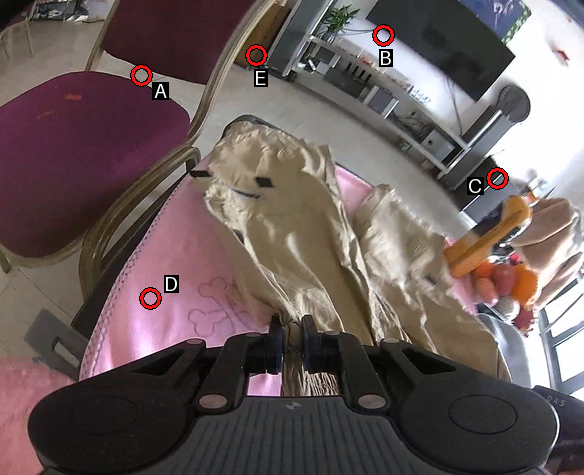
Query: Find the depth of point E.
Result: 1.72 m
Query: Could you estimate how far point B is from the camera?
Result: 1.59 m
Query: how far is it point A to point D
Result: 1.70 m
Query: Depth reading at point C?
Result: 1.75 m
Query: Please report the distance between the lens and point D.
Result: 0.26 m
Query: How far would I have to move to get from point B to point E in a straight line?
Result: 1.06 m
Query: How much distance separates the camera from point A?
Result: 1.21 m
